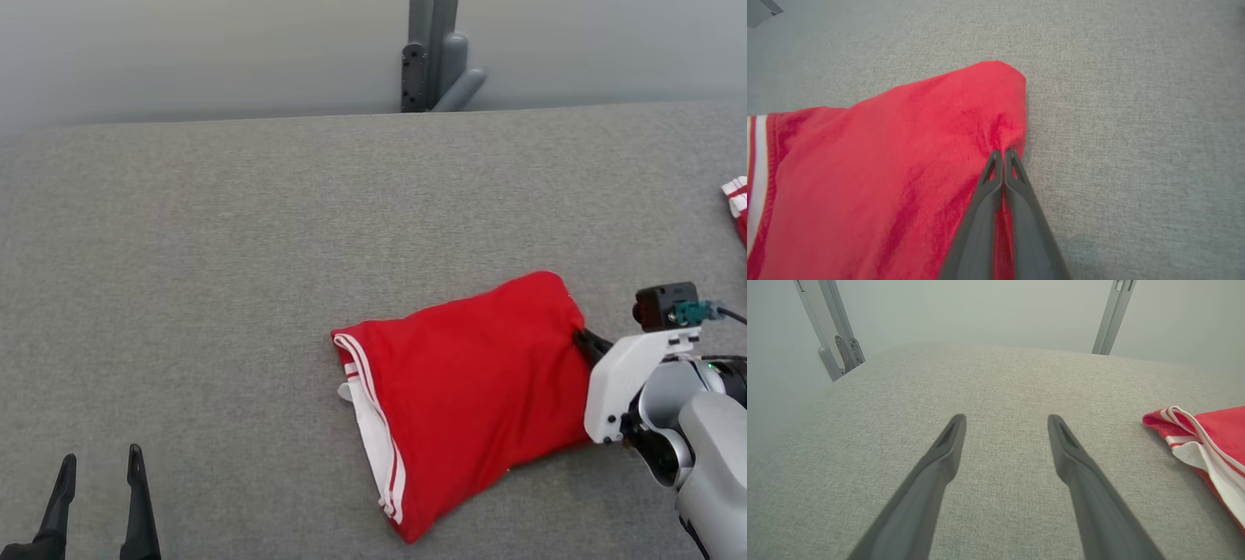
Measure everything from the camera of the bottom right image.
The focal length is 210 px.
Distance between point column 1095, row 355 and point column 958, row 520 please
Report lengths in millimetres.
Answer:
~424 millimetres
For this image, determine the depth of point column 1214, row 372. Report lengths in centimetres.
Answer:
The depth is 38.9 centimetres.
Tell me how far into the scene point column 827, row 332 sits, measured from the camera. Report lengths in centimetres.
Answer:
74.9 centimetres, roughly.
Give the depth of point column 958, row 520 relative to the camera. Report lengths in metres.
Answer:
0.174 metres, roughly.
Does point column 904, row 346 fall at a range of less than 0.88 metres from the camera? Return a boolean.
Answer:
True
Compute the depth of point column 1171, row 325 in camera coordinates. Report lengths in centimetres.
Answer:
65.4 centimetres from the camera.
